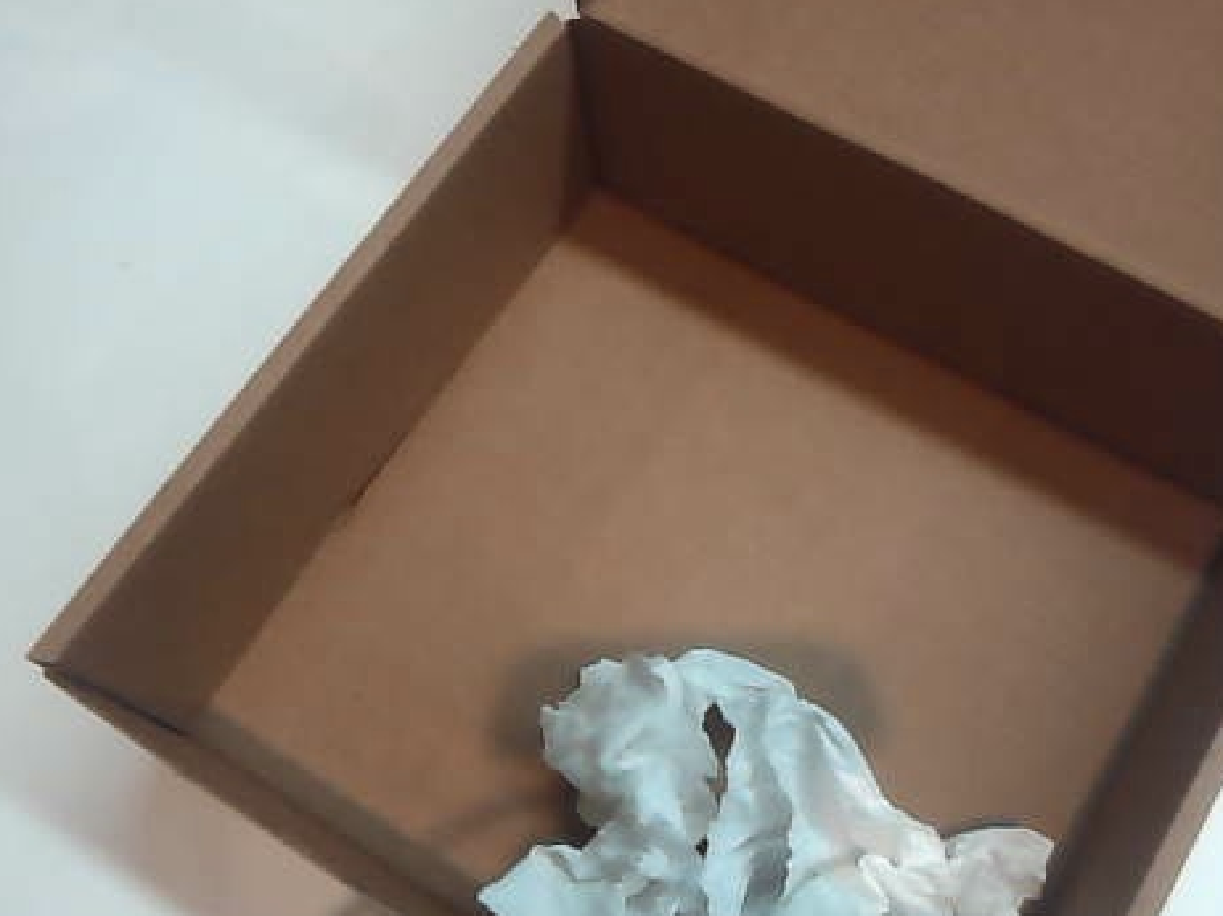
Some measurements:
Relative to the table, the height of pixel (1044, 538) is 0.0 in.
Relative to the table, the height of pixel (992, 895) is 1.1 in.
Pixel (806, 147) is 2.1 in above the table.
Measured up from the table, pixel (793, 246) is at 0.7 in.
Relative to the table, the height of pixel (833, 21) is 2.3 in.
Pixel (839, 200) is 1.7 in above the table.
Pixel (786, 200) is 1.3 in above the table.
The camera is 11.2 in above the table.
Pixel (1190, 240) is 2.4 in above the table.
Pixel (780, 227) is 0.9 in above the table.
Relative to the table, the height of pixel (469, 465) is 0.0 in.
